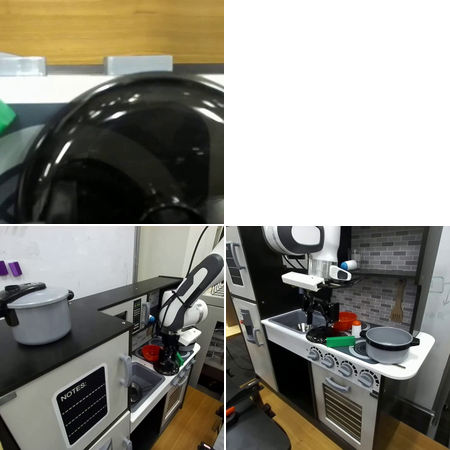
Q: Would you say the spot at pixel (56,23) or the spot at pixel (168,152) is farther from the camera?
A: Probably the spot at pixel (56,23).
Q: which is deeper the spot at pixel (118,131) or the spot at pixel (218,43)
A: My answer is the spot at pixel (218,43).
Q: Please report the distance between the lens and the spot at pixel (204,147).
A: The spot at pixel (204,147) sits about 17.8 cm away.
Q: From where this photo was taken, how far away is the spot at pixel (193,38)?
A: 70.9 cm, roughly.
